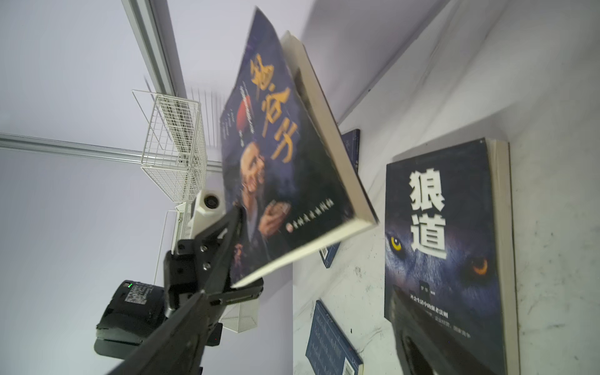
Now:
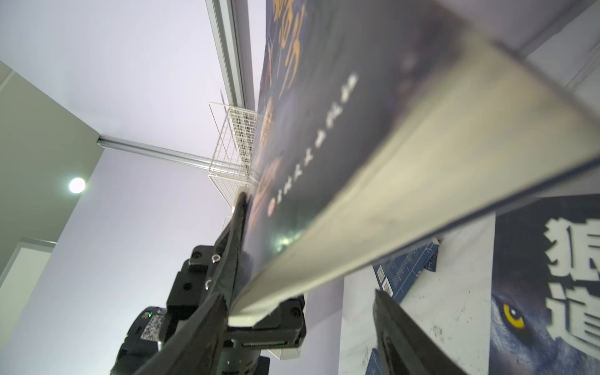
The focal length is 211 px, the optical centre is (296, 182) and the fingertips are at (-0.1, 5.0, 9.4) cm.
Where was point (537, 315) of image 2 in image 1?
[406, 238]
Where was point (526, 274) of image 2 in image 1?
[401, 213]
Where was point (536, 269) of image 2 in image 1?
[405, 208]
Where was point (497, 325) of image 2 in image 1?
[388, 252]
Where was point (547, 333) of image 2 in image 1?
[411, 248]
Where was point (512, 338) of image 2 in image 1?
[396, 258]
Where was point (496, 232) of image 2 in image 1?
[386, 187]
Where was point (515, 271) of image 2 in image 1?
[396, 212]
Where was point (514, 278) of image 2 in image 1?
[395, 217]
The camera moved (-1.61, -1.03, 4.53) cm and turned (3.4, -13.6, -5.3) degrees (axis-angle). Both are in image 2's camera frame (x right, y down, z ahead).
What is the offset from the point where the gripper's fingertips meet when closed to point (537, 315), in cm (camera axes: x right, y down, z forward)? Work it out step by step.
Match in image 1: (406, 238)
Lens distortion: small
With the camera's turn undone = (406, 238) rotated by (-3.4, 13.6, 5.3) degrees = (476, 278)
Parallax in x = 476 - 537 = -61 px
Pixels from centre = 476 - 296 = 180 px
Depth = (focal length * move right - pixels from centre * move ahead) / parallax = (211 * (-1.61) - 180 * 4.53) / (-61) = (-339.71 - 815.4) / (-61) = -1155.11 / (-61) = 18.9 cm
Right of the camera ~ 21.6 cm
Down from the camera ~ 11.1 cm
From the fingertips = (right, down, depth) - fingertips = (21.6, 11.1, 18.9) - (-0.1, 5.0, 9.4) = (21.7, 6.1, 9.5) cm
Between the fingers? no
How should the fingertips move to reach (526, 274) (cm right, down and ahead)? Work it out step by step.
Match in image 1: (401, 213)
Lens distortion: small
With the camera's turn undone = (401, 213) rotated by (-3.4, 13.6, 5.3) degrees = (471, 246)
Parallax in x = 471 - 526 = -55 px
Pixels from centre = 471 - 296 = 175 px
Depth = (focal length * move right - pixels from centre * move ahead) / parallax = (211 * (-1.61) - 175 * 4.53) / (-55) = (-339.71 - 792.75) / (-55) = -1132.46 / (-55) = 20.6 cm
Right of the camera ~ 22.4 cm
Down from the camera ~ 8.5 cm
From the fingertips = (right, down, depth) - fingertips = (22.4, 8.5, 20.6) - (-0.1, 5.0, 9.4) = (22.5, 3.5, 11.2) cm
Between the fingers? no
